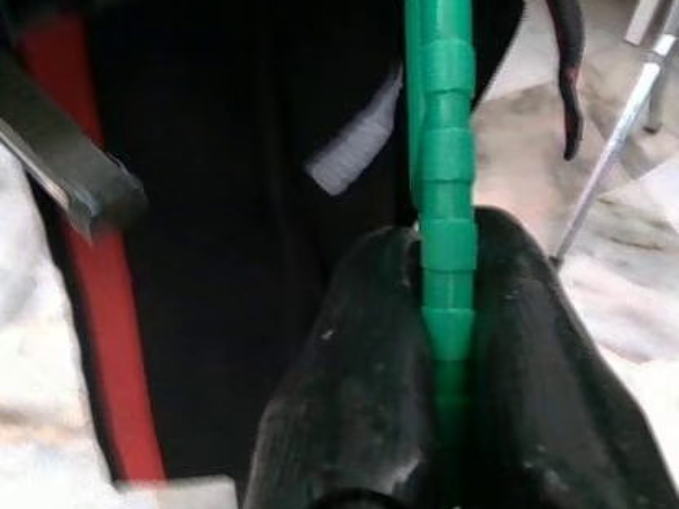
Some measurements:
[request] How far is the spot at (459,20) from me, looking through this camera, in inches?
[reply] 2.9 inches
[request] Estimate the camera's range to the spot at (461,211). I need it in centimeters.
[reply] 7.2 centimeters
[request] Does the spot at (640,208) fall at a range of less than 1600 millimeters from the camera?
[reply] yes
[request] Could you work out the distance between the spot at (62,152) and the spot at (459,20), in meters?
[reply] 0.086 meters
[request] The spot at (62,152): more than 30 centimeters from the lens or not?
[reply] no
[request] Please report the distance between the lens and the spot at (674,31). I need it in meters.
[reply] 0.926 meters
